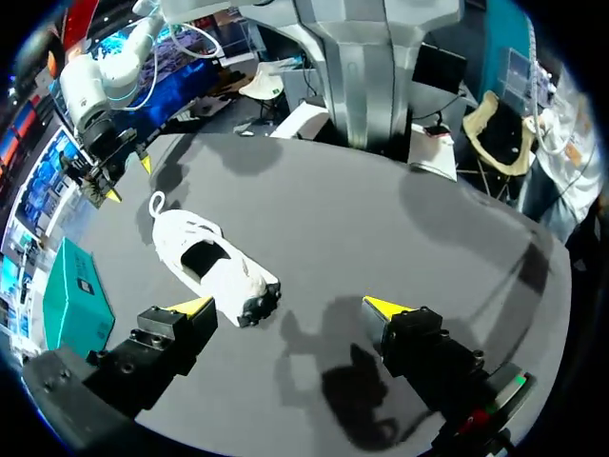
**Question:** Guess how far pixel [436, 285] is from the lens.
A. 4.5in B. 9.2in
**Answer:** B

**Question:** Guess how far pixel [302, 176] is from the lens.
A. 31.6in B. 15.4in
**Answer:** B

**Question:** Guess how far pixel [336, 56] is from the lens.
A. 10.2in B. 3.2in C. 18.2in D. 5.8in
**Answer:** C

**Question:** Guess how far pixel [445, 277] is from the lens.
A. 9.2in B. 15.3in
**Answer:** A

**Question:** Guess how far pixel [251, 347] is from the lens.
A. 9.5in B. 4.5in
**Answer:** A

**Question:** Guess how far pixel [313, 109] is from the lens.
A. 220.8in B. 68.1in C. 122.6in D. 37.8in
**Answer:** D

